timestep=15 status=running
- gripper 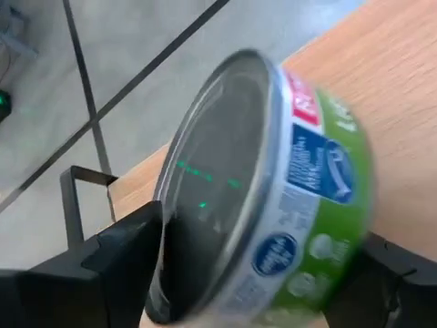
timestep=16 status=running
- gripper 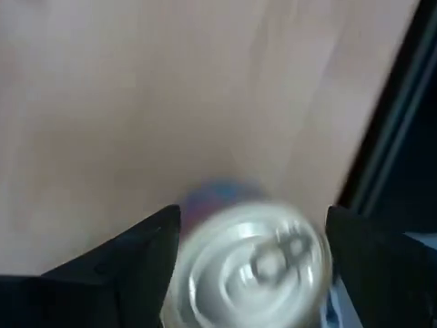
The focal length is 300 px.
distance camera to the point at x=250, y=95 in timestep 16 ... 161 millimeters
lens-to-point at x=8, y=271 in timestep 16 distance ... 146 millimeters
